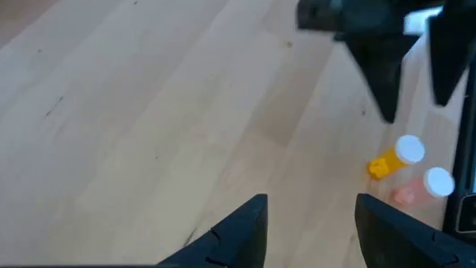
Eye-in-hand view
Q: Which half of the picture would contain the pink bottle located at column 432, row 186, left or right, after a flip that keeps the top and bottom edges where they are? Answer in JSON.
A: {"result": "left"}
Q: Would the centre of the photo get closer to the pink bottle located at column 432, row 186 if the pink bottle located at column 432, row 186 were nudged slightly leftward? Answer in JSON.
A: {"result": "yes"}
